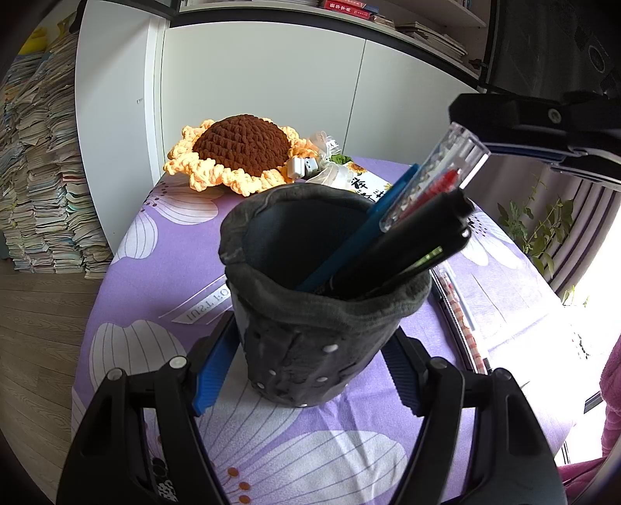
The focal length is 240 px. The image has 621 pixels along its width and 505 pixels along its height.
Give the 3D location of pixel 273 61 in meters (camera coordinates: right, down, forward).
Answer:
(-0.096, -0.474, 0.439)

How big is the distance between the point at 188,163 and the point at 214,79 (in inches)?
15.96

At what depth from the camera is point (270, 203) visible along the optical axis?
0.090 m

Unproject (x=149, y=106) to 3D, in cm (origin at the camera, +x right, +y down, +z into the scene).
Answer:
(-39.4, -35.8, 39.2)

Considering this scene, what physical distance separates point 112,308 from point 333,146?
0.329m

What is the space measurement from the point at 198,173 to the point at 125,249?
109 millimetres

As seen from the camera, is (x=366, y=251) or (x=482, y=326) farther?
(x=482, y=326)

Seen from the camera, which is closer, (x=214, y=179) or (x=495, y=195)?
(x=214, y=179)

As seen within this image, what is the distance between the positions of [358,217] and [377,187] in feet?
0.685

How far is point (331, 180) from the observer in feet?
0.721

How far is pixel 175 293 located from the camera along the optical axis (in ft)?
0.522

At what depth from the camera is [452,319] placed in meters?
0.173

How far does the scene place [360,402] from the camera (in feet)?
0.402

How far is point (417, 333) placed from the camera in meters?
0.166

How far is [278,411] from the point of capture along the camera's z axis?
0.366 ft

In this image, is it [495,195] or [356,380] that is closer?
[356,380]

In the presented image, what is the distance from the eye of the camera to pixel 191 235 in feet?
0.697
